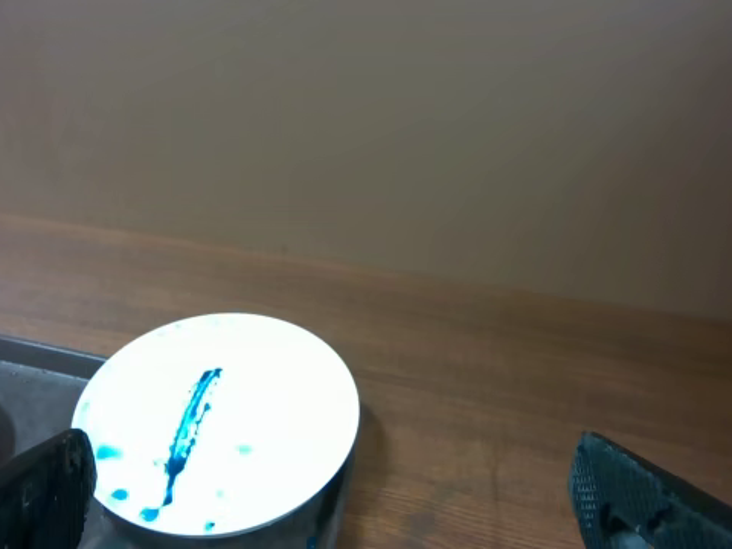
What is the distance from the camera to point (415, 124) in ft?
1.813

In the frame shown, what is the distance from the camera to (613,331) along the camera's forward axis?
22.14 inches

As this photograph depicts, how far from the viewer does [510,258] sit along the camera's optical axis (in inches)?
24.02

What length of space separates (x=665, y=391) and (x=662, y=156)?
9.71 inches

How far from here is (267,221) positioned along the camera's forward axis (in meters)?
0.621

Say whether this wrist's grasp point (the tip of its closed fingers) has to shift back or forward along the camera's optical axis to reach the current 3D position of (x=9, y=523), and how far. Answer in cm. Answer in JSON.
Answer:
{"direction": "back", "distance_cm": 2.7}

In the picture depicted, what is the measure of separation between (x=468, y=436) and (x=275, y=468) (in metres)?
0.148

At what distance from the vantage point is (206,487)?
299mm

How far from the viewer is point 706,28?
487 millimetres

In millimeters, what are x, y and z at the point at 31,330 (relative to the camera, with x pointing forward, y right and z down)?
(423, -301, 50)

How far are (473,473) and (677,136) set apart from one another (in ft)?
1.378

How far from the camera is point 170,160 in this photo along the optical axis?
59.9cm

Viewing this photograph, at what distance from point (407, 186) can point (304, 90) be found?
0.526 ft

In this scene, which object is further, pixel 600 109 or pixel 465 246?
pixel 465 246

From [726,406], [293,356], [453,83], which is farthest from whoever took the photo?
[453,83]

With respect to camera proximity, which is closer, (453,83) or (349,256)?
(453,83)

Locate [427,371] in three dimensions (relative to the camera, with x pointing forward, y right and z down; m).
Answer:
(0.449, 0.055, 0.087)

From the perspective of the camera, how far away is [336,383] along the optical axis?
0.360m

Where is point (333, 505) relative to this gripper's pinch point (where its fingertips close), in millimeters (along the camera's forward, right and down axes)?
(207, -14, 107)

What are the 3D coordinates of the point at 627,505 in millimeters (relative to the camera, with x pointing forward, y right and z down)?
(80, 41, 36)

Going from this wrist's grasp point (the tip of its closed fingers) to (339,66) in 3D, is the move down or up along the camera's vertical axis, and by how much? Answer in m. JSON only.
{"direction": "up", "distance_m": 0.260}

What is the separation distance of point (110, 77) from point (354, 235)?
1.135 feet

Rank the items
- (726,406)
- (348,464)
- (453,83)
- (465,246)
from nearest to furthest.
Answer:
(348,464), (726,406), (453,83), (465,246)

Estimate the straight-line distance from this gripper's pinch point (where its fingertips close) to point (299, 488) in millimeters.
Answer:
221

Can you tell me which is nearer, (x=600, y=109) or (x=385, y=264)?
(x=600, y=109)

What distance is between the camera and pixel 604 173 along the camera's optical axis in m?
0.556

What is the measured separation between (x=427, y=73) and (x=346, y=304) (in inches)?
10.26
